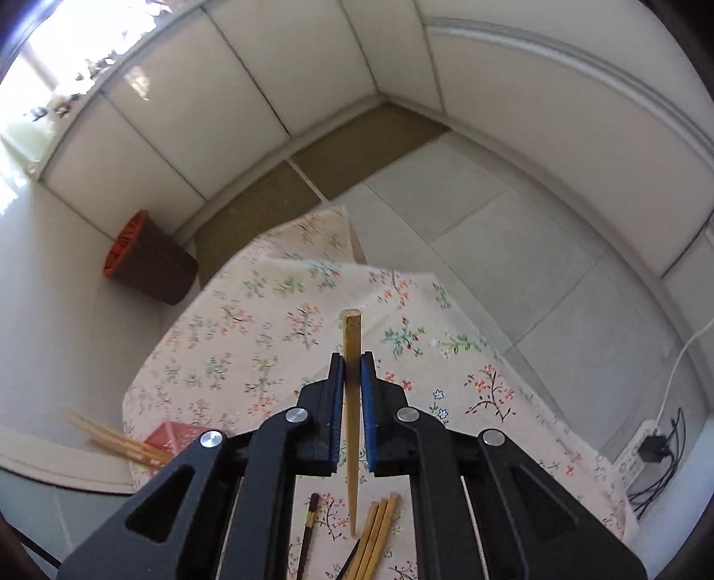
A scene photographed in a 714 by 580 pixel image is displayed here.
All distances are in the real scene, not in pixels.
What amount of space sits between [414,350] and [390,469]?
0.626 feet

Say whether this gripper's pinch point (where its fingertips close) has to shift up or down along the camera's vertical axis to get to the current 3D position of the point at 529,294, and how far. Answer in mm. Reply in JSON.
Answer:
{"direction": "up", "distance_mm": 37}

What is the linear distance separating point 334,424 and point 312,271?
0.263 m

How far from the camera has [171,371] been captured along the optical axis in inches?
13.78

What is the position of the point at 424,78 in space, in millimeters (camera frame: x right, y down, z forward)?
(215, -646, 611)

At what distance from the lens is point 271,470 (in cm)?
5.4

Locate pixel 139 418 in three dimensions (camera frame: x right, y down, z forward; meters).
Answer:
(-0.383, 0.222, 0.347)

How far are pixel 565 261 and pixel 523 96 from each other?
36.9 centimetres

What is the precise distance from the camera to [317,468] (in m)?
0.065

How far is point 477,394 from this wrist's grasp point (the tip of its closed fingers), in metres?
0.146

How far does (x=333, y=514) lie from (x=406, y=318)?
21.3 centimetres

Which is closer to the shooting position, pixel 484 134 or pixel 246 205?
pixel 484 134

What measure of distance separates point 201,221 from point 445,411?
43.61 inches

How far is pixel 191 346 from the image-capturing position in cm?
35.0

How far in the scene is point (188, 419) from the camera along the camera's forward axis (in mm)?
307

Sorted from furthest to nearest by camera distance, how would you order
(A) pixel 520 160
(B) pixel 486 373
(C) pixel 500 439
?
(A) pixel 520 160
(B) pixel 486 373
(C) pixel 500 439

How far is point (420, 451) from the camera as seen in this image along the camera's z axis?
0.064 metres

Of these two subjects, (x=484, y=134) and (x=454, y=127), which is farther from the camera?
(x=454, y=127)

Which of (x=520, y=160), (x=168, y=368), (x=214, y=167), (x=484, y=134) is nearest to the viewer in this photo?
(x=168, y=368)

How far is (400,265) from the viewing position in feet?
1.982

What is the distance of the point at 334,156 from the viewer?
0.876 m

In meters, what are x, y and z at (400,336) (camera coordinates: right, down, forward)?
(0.046, 0.040, 0.263)

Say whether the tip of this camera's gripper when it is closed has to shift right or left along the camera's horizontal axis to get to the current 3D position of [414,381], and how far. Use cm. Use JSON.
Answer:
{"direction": "right", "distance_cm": 5.6}

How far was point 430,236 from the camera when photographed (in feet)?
1.995

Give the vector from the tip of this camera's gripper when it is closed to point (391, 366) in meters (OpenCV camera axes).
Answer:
(0.036, 0.032, 0.124)

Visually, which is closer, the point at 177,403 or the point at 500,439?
the point at 500,439

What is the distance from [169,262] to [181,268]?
5.8 cm
